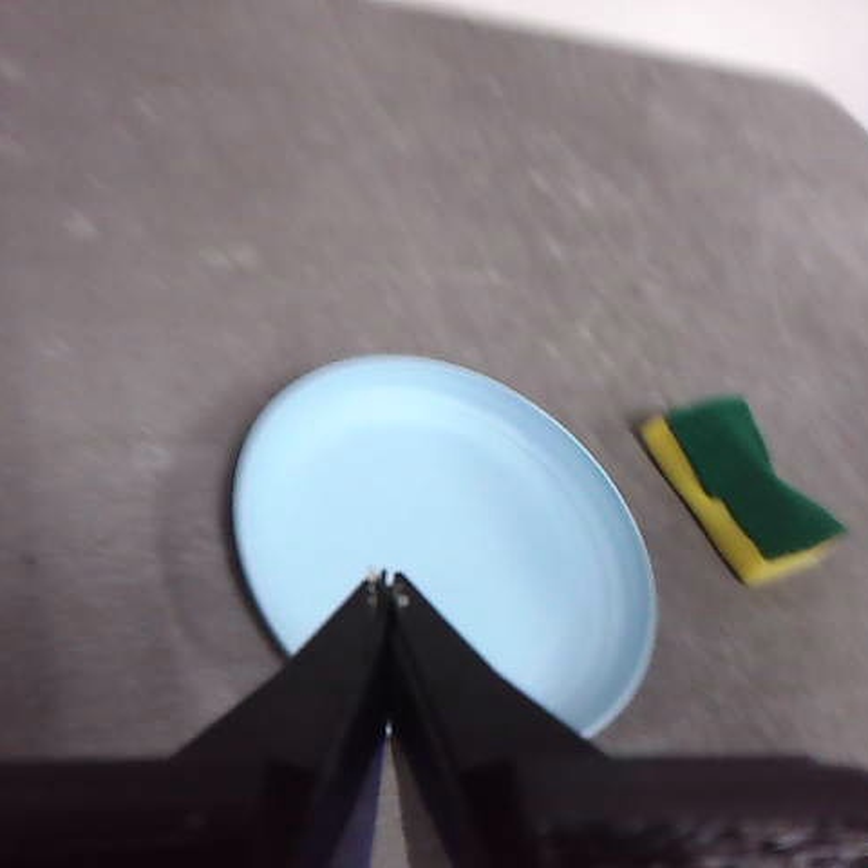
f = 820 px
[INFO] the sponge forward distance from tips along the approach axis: 276mm.
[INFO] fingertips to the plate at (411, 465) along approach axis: 258mm.
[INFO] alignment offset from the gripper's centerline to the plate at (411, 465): 12mm to the right and 84mm down.
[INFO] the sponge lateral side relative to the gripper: Right.
